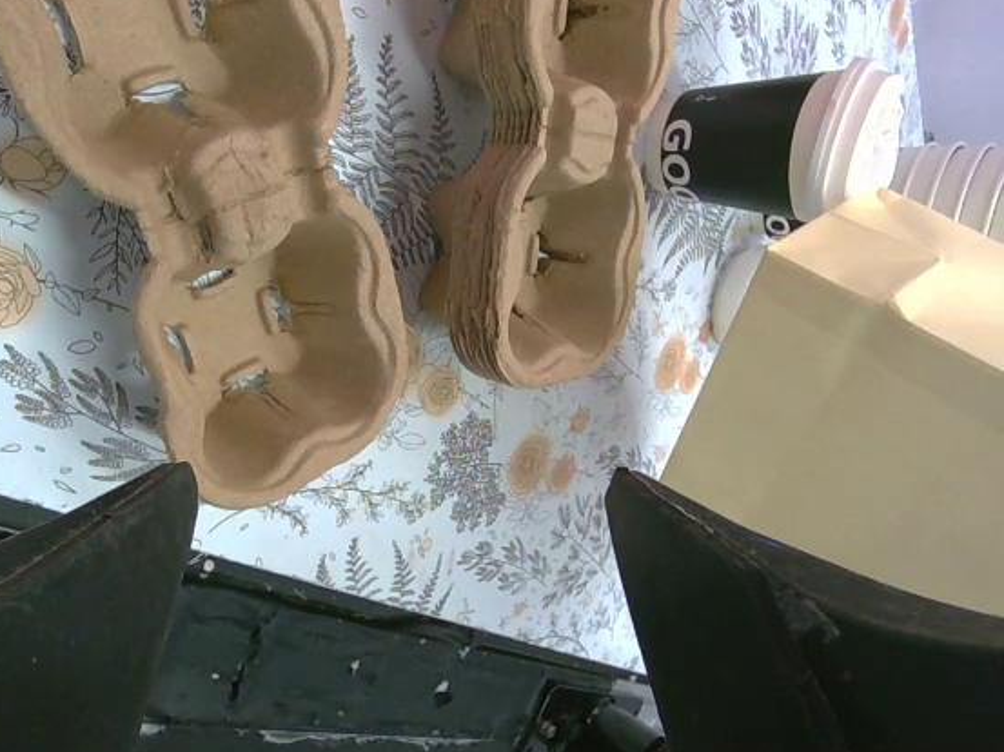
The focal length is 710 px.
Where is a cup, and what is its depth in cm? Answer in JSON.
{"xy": [788, 148], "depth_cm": 36.8}
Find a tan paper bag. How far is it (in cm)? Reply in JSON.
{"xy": [845, 435], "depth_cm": 31.1}
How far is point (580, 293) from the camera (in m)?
0.350
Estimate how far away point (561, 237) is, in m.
0.348
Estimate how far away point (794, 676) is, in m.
0.079
